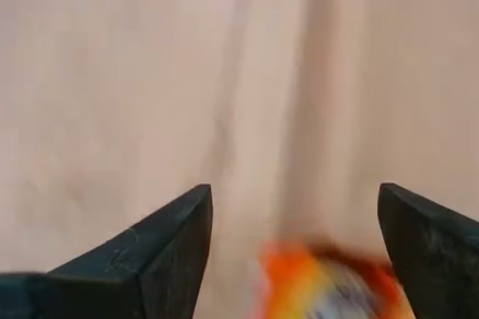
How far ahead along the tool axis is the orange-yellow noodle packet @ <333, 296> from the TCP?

Along the gripper's pointing direction, the orange-yellow noodle packet @ <333, 296> lies ahead of the fingertips by 0.033 meters.

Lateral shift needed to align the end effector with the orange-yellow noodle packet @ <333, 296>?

Compared with the fingertips, the orange-yellow noodle packet @ <333, 296> sits off to the side by 0.021 meters to the right.

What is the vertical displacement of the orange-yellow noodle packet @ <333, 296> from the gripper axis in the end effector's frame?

In the tool frame, the up-or-down offset from the tool line to the orange-yellow noodle packet @ <333, 296> is 0.067 meters down.

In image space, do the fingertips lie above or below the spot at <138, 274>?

In the 2D image, the fingertips are above the spot at <138, 274>.

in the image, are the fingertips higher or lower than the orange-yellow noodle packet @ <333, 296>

The fingertips are higher in the image.

